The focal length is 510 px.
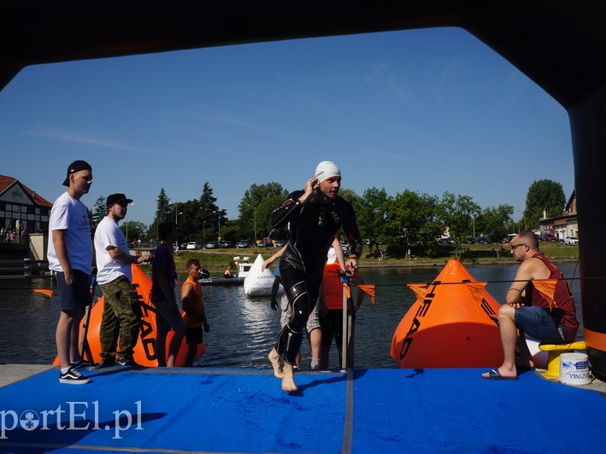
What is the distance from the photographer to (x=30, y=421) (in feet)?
12.8

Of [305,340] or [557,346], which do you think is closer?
[557,346]

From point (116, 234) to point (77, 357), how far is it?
1.41 metres

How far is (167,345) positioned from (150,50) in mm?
4702

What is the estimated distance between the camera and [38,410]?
13.7 feet

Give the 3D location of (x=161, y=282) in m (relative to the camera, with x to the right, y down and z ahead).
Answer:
(-1.71, 0.67, 6.22)

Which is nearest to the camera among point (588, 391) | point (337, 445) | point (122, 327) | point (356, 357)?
point (337, 445)

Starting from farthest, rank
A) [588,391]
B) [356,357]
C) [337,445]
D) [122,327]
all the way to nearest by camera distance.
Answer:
[356,357] → [122,327] → [588,391] → [337,445]

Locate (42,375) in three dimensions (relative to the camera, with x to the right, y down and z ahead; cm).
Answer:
(-268, 152, 532)

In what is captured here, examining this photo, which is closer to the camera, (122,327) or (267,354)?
(122,327)

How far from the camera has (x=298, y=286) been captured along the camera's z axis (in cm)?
469

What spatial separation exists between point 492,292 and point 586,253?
21.6 m

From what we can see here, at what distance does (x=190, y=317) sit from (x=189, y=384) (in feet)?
8.64

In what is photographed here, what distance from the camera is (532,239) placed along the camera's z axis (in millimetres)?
5186

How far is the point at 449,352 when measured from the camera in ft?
22.5

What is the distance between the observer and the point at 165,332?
6637 mm

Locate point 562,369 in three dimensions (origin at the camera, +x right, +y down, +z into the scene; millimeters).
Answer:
(2314, 1275, 4469)

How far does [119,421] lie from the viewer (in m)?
3.84

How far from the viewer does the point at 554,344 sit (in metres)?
4.84

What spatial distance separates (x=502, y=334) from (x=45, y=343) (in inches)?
563

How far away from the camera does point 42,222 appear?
75.3 m

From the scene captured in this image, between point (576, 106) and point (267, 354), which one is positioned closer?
point (576, 106)

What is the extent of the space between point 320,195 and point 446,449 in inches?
93.4
